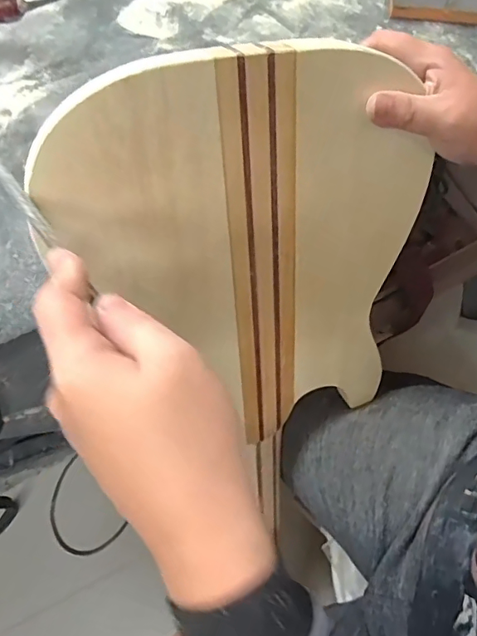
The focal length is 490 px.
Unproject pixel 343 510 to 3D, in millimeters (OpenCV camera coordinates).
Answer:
(118, 212, 544)

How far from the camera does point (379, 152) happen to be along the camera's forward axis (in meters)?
0.38

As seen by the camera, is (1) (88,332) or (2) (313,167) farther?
(2) (313,167)

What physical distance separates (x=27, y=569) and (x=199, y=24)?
1129 mm

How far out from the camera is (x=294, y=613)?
0.758 ft

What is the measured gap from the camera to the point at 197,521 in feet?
0.73

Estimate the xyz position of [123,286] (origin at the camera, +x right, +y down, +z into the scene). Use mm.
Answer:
(-86, -25, 375)

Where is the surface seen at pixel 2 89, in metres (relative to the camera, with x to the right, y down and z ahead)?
(-0.221, -0.218, 0.471)

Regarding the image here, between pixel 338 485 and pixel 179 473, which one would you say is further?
pixel 338 485

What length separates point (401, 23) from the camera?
18.39 inches

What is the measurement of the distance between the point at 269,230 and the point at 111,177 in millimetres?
127

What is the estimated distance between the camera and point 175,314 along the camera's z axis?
0.41 m

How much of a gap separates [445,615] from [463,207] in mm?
622

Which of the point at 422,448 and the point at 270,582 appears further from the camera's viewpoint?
the point at 422,448

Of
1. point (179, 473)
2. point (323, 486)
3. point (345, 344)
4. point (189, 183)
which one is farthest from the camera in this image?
point (323, 486)

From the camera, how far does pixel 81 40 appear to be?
0.48m

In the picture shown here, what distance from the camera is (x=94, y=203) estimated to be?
33.2 cm

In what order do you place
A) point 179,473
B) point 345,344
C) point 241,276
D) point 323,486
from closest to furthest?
point 179,473 → point 241,276 → point 345,344 → point 323,486

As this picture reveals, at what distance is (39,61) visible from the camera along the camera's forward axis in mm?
478

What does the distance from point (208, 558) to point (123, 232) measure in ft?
0.72

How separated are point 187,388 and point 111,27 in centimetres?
41.7

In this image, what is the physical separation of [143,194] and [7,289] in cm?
15.7

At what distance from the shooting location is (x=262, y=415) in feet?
1.71
